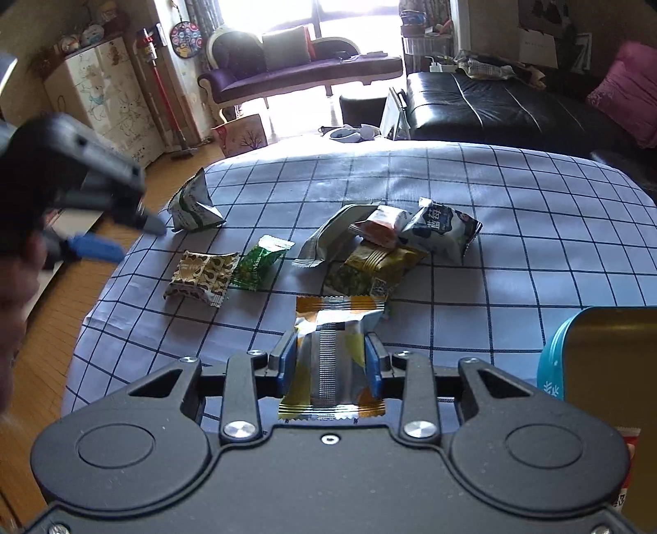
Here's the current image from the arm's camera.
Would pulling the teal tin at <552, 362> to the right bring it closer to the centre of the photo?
No.
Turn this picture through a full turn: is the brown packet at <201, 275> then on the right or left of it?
Left.
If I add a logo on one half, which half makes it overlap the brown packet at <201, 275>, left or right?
Left.
